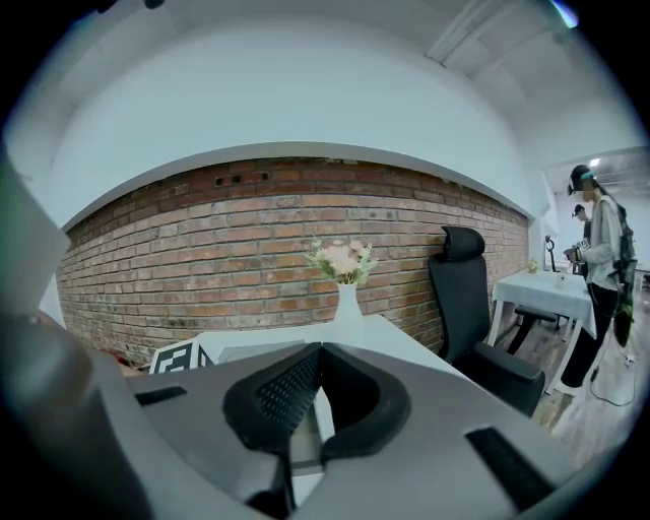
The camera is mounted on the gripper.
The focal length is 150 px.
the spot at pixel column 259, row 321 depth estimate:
56.6 centimetres
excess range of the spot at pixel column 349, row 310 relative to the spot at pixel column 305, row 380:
34.5 centimetres
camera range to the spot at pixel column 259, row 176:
52.6 centimetres
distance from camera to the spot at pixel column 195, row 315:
51.4 centimetres
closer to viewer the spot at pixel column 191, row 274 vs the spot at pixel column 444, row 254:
the spot at pixel column 191, row 274
